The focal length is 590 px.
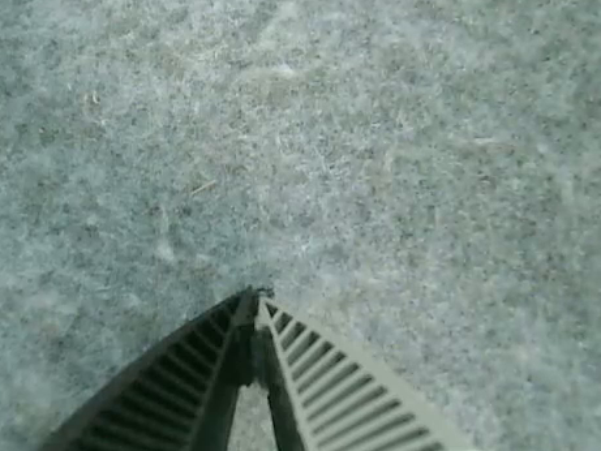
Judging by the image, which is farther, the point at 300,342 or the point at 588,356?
the point at 588,356

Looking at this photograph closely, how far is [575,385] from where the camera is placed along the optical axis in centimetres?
13.5

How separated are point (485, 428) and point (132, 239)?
3.57 inches

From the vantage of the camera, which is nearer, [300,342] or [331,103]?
[300,342]

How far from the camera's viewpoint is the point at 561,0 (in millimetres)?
143

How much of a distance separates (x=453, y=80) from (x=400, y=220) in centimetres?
3.6

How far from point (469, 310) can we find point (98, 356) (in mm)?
85

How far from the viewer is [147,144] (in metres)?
0.14

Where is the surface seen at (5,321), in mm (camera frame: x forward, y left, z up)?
(134, 67, -22)

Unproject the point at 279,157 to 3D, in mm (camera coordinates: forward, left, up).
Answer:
(139, 5, 16)

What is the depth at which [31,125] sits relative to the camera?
13.9cm

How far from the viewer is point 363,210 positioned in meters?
0.14

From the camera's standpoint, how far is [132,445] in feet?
0.27

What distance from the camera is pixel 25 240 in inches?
5.37

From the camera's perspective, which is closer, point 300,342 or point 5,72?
point 300,342

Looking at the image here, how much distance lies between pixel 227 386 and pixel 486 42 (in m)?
0.10

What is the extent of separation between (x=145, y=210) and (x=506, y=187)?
3.33 inches

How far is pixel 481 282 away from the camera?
13.7cm

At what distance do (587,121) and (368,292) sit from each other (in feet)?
0.21

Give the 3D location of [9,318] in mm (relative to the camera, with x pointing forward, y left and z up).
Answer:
(134, 67, -21)

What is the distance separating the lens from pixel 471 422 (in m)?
0.13
